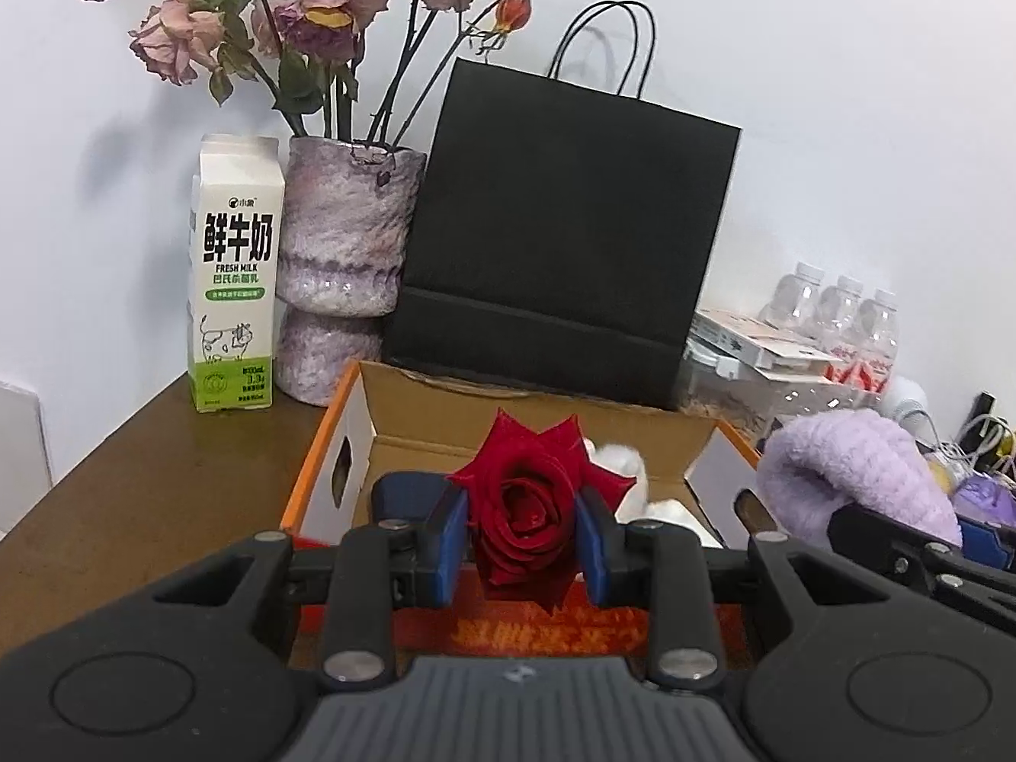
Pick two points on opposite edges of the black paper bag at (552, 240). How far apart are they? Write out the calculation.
Actual size ≈ 25.0 cm
Opposite edges: (416, 208), (702, 277)
Size in pixels = sqrt((702 - 416)^2 + (277 - 208)^2) = 294 px
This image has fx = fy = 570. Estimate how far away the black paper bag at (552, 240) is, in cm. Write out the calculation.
Depth = focal length * actual size / size in pixels = 570 * 25.0 / 294 = 48.5 cm
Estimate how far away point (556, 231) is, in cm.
46.8
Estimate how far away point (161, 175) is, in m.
0.53
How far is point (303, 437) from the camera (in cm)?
45.1
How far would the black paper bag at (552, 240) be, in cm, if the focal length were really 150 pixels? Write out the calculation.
Depth = focal length * actual size / size in pixels = 150 * 25.0 / 294 = 12.8 cm
